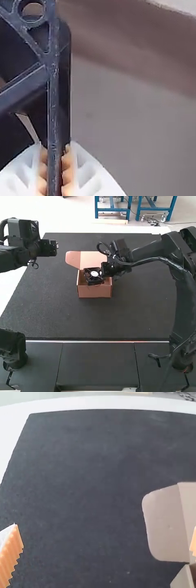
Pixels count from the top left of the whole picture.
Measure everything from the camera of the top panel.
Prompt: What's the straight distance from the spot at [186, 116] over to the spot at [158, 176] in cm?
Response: 2.6 centimeters.

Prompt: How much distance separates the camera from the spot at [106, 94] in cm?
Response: 21.5 centimeters.

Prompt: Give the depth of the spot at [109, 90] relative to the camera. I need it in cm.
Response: 21.5 centimeters.

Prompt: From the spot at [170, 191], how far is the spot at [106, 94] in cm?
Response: 4.8 centimeters.

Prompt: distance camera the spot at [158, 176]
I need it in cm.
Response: 20.2 centimeters.

